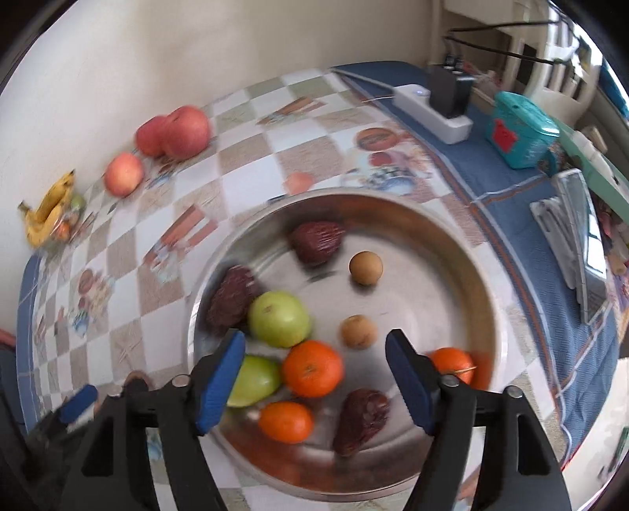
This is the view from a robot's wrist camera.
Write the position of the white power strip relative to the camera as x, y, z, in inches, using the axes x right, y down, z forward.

(5.0, -8.7, 9.2)

